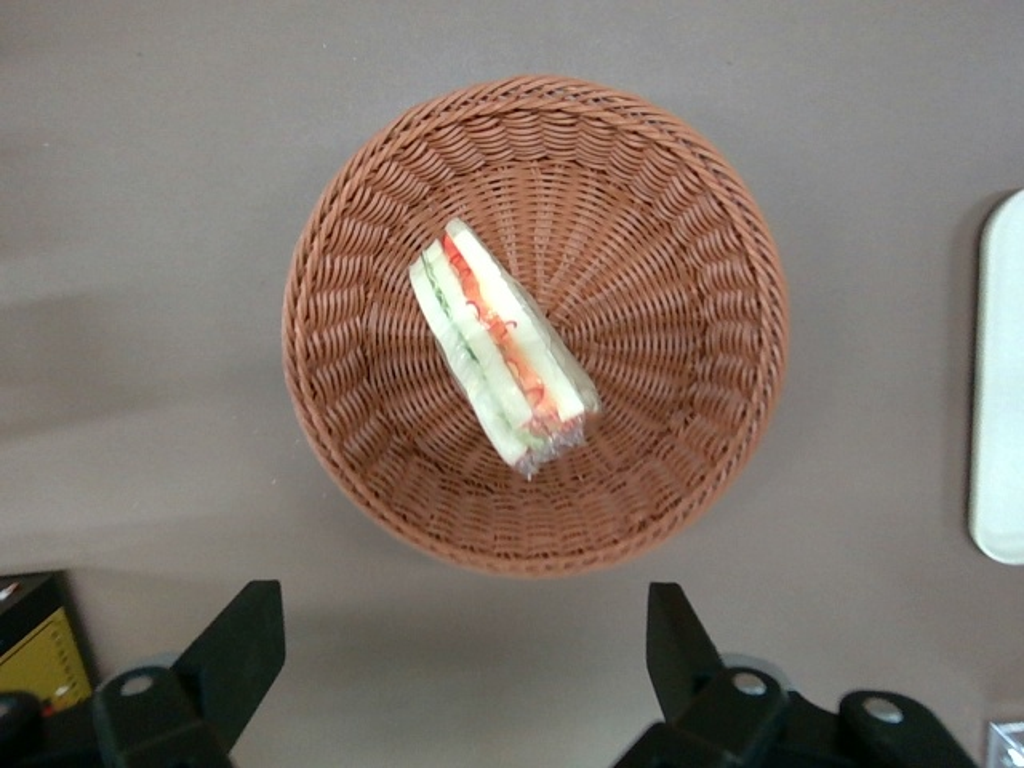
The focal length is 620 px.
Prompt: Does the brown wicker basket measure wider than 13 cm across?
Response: yep

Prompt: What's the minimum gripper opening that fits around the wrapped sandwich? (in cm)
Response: Probably around 5.6 cm.

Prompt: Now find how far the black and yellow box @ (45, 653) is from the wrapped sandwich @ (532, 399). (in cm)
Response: That's roughly 40.1 cm.

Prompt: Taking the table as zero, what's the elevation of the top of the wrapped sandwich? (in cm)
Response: Its top is 12.8 cm up.

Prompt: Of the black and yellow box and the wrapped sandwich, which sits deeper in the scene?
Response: The black and yellow box is further away.

